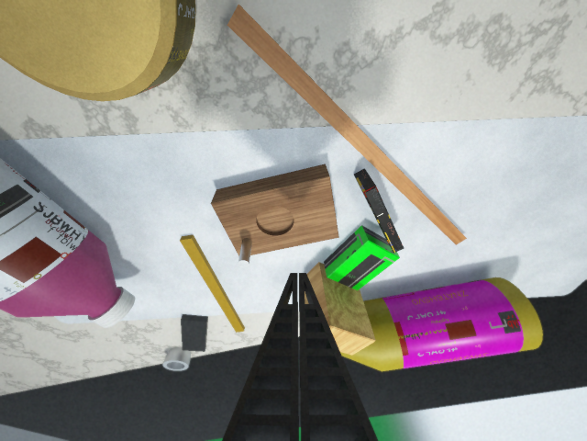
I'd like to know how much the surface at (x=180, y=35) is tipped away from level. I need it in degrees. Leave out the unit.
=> 90
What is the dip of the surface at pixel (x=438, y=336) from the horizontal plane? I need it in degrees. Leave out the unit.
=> 46
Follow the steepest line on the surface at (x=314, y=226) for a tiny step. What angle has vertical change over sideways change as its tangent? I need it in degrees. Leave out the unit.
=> 0
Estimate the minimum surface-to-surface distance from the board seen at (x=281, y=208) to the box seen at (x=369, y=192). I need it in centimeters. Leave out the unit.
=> 1.8
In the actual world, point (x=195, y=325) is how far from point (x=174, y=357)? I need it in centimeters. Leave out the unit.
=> 7.4
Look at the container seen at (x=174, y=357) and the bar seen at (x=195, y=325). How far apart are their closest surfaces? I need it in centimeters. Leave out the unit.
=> 0.8
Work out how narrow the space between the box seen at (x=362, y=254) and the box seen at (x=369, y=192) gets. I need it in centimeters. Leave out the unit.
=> 0.4
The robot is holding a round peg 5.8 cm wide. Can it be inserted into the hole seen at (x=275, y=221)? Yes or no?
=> no
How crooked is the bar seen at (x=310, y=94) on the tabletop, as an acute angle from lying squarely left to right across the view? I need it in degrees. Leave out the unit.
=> 41
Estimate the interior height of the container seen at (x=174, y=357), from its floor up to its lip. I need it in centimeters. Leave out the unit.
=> 1.4
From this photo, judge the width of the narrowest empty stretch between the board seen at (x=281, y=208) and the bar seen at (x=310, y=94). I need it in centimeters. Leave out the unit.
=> 2.1
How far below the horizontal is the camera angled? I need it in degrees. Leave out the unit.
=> 53
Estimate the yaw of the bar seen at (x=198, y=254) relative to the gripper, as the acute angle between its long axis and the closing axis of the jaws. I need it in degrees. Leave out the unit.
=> 82
